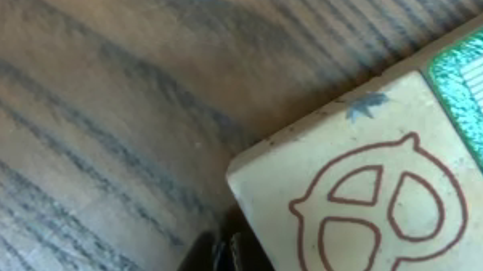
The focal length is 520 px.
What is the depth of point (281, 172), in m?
0.071
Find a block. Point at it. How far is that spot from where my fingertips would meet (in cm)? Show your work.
Where the fingertips would meet: at (222, 261), depth ≈ 9.5 cm
Block: at (382, 226), depth ≈ 7.0 cm
Ahead = object depth - fingertip depth = 7.0 - 9.5 = -2.5 cm
Right of the fingertips ≈ 2.2 cm
Down from the fingertips ≈ -1.4 cm
Total distance = √(ahead² + right² + down²) = √((-2.5)² + 2.2² + (-1.4)²) = 3.6 cm
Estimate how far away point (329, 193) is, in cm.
7.0
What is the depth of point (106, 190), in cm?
10.2
